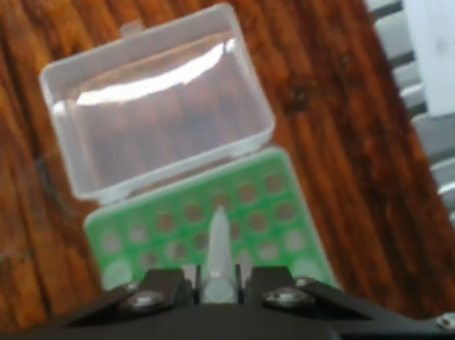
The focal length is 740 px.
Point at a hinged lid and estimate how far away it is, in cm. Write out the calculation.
Pixel: (158, 107)
Edges: (127, 26), (181, 176)
Apparent span = sqrt((181 - 127)**2 + (176 - 26)**2) = 159 px
Actual span ~ 10.1 cm
Depth = focal length * actual span / apparent span = 740 * 10.1 / 159 = 47.0 cm
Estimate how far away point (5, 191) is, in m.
0.553
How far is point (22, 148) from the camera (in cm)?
55.2
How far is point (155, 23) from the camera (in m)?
0.553
